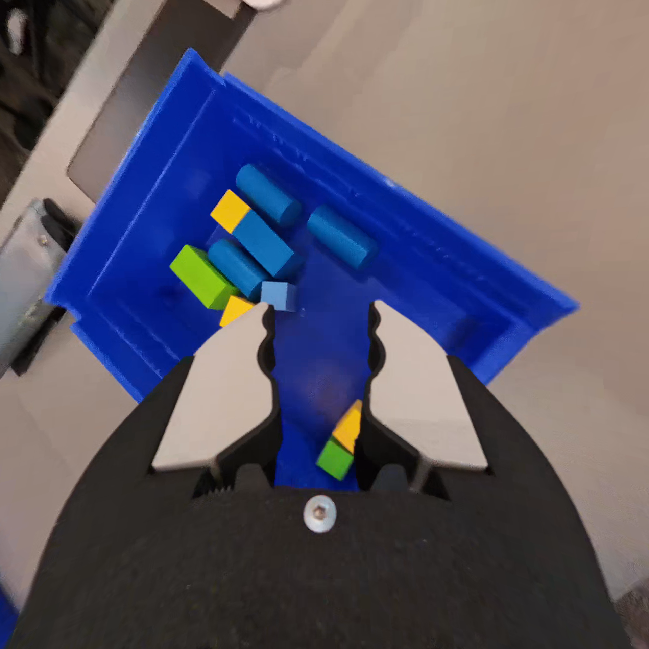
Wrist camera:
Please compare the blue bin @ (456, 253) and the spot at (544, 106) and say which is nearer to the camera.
the blue bin @ (456, 253)
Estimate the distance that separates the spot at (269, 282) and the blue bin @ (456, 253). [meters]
0.153 meters
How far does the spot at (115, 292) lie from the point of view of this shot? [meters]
0.249 meters
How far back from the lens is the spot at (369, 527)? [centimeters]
4.7 centimeters
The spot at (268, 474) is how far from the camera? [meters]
0.202 meters
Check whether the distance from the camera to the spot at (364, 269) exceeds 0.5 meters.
no
